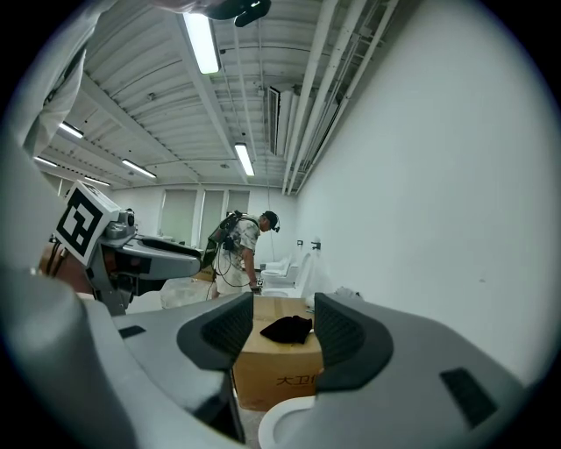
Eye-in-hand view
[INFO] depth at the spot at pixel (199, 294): 80 inches
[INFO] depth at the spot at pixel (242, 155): 87 inches
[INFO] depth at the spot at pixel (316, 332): 4 inches
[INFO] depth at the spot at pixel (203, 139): 83 inches
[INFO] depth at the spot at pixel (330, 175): 64 inches
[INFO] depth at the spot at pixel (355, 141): 40 inches
